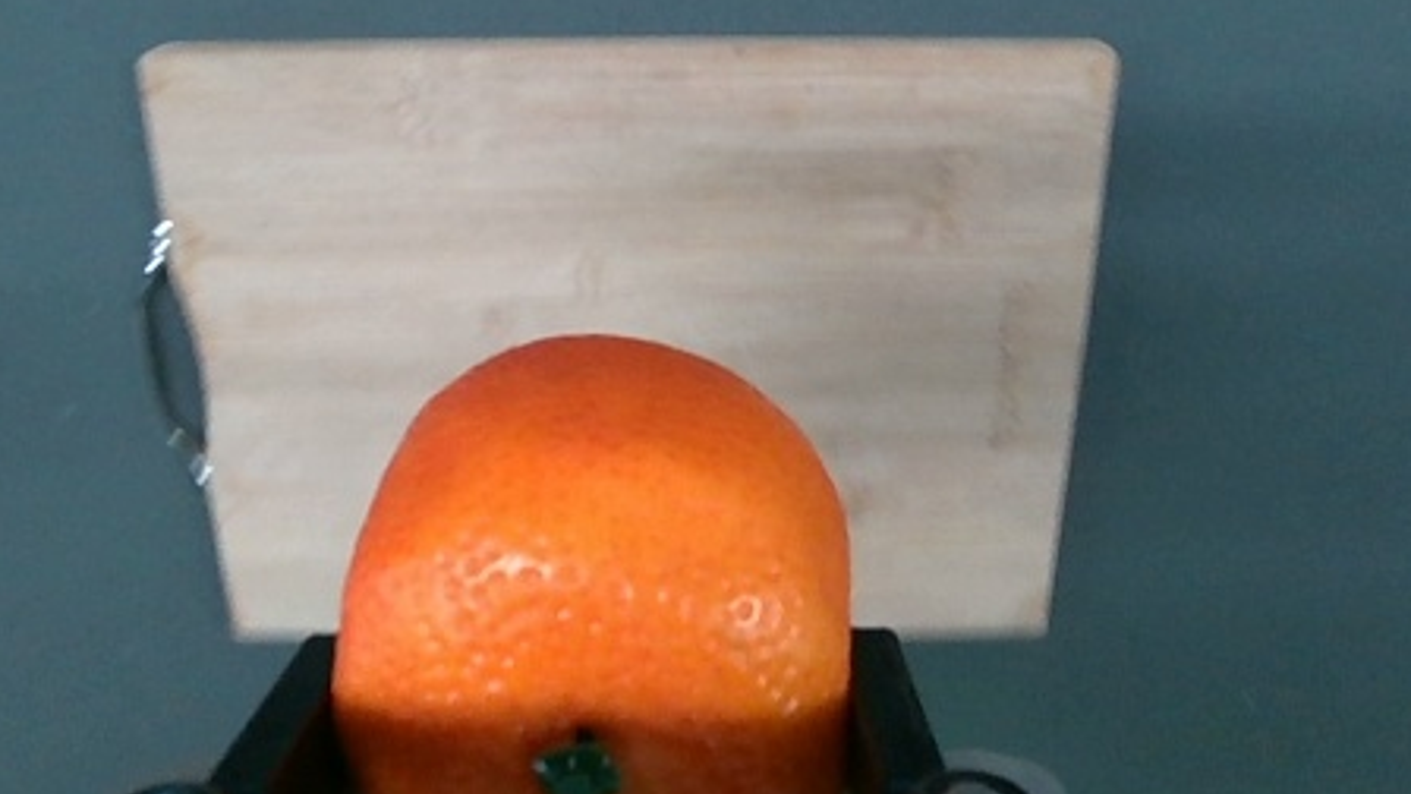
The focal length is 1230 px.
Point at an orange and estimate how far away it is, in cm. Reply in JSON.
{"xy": [596, 603], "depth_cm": 12.7}
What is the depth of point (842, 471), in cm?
46.8
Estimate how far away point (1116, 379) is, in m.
0.469
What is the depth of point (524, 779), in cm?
12.9
